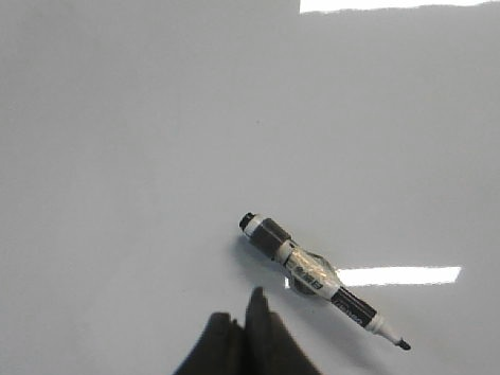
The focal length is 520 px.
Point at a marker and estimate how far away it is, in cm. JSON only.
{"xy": [313, 274], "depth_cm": 34.2}
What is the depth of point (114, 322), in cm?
36.3
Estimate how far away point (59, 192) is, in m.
0.381
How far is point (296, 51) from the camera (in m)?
0.401
